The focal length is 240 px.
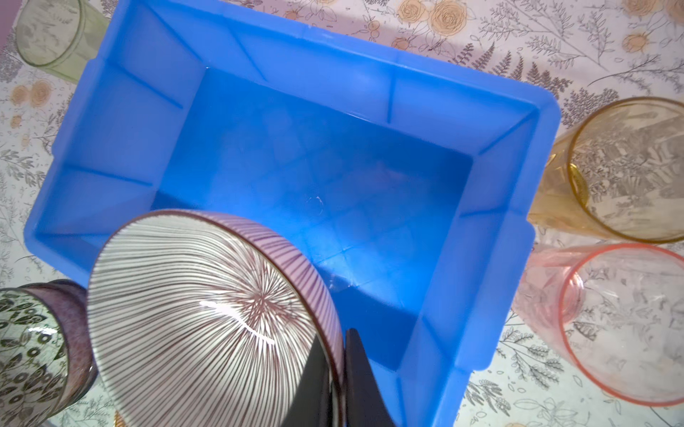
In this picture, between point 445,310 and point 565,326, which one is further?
point 565,326

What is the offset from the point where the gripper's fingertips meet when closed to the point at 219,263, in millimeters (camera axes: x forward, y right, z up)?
(27, -59, 24)

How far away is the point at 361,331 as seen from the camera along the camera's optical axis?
24.1cm

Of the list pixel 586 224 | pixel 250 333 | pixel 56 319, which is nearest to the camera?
pixel 250 333

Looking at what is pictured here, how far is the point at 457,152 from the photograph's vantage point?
0.795 feet

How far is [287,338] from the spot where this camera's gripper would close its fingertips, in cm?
4.1

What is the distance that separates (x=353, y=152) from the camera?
0.855 ft

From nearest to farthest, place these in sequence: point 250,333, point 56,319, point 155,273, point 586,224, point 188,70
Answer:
point 155,273 → point 250,333 → point 586,224 → point 56,319 → point 188,70

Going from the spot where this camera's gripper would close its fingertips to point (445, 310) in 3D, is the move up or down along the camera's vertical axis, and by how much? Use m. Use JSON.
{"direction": "down", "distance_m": 0.022}

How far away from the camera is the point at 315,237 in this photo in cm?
25.9

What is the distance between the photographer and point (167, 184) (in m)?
0.30

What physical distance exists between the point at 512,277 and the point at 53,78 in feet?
1.99

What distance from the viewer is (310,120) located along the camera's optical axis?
272 mm

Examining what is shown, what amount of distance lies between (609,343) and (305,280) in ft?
0.98

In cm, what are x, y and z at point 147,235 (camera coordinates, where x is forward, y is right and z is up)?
(9.6, -7.6, -1.0)

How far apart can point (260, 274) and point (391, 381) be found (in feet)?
0.58

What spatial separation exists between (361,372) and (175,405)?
10.5cm

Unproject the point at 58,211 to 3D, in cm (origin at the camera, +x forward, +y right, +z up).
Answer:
(21.8, -25.4, -0.3)

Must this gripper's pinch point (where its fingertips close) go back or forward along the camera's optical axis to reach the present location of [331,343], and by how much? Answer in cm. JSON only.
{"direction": "back", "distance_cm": 2.1}

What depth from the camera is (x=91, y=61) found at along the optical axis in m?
0.21

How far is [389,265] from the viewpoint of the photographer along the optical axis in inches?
9.57

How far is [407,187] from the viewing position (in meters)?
0.25

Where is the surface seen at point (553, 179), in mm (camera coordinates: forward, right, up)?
(162, 146, 18)

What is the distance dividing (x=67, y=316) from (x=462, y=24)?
1.544 feet

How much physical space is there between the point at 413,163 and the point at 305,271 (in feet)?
0.66

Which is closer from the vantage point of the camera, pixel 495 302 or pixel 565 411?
pixel 495 302

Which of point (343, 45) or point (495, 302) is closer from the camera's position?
point (495, 302)
